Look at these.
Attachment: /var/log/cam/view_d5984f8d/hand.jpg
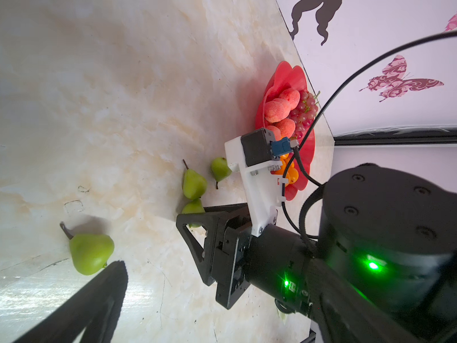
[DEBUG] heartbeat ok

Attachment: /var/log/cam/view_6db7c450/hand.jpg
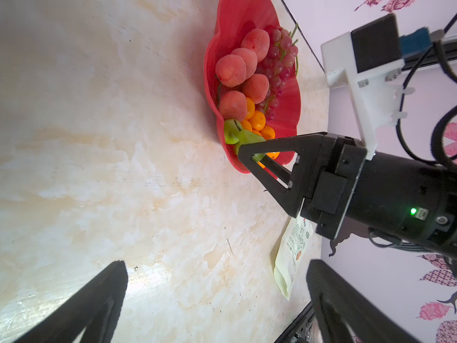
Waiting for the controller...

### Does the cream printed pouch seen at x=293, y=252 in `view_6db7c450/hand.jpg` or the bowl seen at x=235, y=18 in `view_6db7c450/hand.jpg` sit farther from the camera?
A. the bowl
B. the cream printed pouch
B.

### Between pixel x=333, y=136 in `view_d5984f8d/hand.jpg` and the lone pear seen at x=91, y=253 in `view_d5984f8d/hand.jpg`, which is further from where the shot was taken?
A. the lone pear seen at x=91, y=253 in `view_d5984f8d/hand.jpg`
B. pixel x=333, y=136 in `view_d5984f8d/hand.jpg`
B.

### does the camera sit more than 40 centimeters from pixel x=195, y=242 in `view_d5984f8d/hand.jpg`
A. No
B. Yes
A.

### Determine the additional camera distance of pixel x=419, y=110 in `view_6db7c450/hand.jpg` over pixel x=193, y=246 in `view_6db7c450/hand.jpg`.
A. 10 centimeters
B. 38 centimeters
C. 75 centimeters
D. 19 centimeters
B.

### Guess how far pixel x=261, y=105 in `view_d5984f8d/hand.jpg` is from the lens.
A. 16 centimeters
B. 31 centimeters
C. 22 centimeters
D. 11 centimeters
B.

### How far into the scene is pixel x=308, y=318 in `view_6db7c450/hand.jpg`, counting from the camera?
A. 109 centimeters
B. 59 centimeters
B.

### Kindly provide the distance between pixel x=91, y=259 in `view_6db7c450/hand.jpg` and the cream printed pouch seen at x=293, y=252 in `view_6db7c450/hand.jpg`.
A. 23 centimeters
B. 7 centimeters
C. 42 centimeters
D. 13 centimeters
C.

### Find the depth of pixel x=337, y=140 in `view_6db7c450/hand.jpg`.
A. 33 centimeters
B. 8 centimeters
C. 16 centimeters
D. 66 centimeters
C.

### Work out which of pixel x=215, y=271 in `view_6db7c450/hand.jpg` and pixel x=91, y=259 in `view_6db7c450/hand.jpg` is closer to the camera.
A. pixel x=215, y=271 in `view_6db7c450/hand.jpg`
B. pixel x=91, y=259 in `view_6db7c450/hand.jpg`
B.

